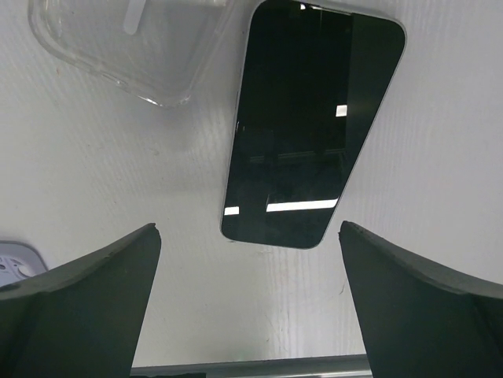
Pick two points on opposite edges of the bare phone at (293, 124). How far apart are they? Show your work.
Physical size ≈ 7.1 cm
Edges: (237, 115), (365, 137)
Apparent size = √((365 − 237)² + (137 − 115)²) = 130 px
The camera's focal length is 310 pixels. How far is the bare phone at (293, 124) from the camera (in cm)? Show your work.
Distance = focal length × physical size ÷ apparent size = 310 × 7.1 ÷ 130 = 16.9 cm
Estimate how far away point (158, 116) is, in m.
0.168
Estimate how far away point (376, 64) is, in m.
0.145
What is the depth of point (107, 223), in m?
0.213
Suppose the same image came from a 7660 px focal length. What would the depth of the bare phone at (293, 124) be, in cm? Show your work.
Distance = focal length × physical size ÷ apparent size = 7660 × 7.1 ÷ 130 = 418.4 cm
